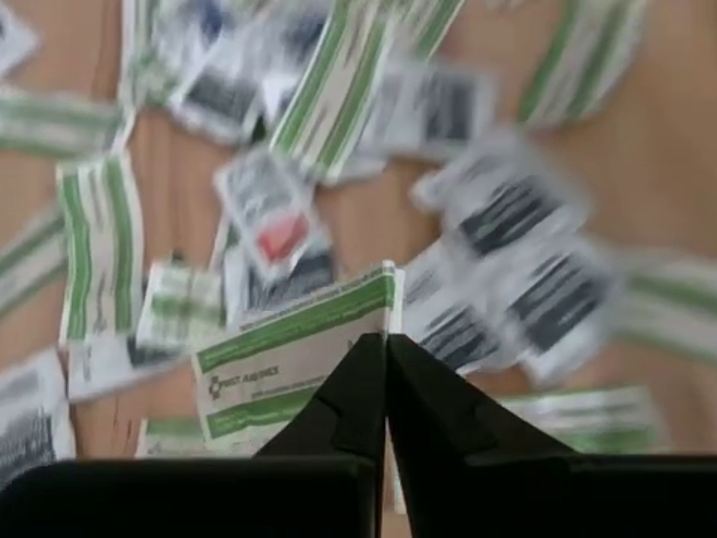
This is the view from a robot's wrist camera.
- If the aim is to nudge the green-and-white strip packet at pixel 24,268 so it ends up nearer the long green-and-white strip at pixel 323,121, should the gripper contact the green-and-white strip packet at pixel 24,268 on its right or left side from the camera's perspective?
- left
- In pixel coordinates with the origin at the top-left and y increasing downward, which has the smaller y value: the green-and-white strip packet at pixel 24,268 or the long green-and-white strip?
- the long green-and-white strip
- From the camera's view, which side of the green-and-white strip packet at pixel 24,268 faces away from the long green-and-white strip, right or left, so a sideways reach there won't hit the long green-and-white strip?
- left
- Do you disagree or agree: the gripper isn't to the right of the green-striped bandage packet at pixel 97,192 in the wrist camera image.
- disagree
- On which side of the green-striped bandage packet at pixel 97,192, left or right as the camera sees it, should a brace go so it doesn't tip when the gripper pushes it sideways?
- left
